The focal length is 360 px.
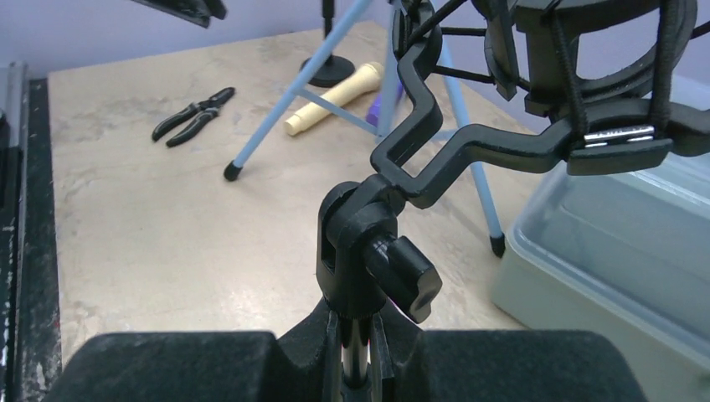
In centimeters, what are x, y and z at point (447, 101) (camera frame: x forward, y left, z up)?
(68.1, -16.2, 19.4)

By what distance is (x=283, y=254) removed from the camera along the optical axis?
16.66 inches

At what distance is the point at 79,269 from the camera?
39.2cm

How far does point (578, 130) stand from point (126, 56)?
873 millimetres

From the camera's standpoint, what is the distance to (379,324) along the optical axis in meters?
0.096

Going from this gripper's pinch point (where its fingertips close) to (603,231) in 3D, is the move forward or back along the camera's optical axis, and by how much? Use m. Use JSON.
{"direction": "forward", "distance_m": 0.120}

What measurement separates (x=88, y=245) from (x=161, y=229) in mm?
78

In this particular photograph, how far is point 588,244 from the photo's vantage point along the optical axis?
278mm

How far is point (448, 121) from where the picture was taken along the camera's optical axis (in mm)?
636

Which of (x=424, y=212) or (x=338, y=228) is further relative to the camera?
(x=424, y=212)

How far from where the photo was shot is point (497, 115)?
2.164ft

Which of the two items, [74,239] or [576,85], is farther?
[74,239]

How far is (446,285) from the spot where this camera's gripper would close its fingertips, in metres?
0.285

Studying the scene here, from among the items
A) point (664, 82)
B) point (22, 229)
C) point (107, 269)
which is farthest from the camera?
point (22, 229)

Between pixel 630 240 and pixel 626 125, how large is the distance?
0.758 ft

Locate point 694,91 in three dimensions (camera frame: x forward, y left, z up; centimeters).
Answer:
(31.4, -29.1, 9.9)

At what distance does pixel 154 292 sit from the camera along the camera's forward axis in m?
0.379

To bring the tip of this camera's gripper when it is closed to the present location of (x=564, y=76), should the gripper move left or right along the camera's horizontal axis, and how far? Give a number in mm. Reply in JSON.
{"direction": "right", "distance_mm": 49}

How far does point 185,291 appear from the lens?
0.382m

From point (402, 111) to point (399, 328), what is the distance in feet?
1.945

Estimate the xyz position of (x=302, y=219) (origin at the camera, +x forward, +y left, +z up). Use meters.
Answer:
(0.460, 0.074, -0.018)

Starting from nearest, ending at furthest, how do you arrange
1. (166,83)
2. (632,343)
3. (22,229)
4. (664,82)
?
(664,82), (632,343), (22,229), (166,83)

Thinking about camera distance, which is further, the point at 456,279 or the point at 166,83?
the point at 166,83

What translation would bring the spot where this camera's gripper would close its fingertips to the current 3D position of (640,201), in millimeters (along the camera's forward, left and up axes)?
(95, -189, 39)

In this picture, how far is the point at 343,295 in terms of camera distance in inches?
3.65

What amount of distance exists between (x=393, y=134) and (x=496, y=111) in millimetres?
641

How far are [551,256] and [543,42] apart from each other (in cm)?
25.1
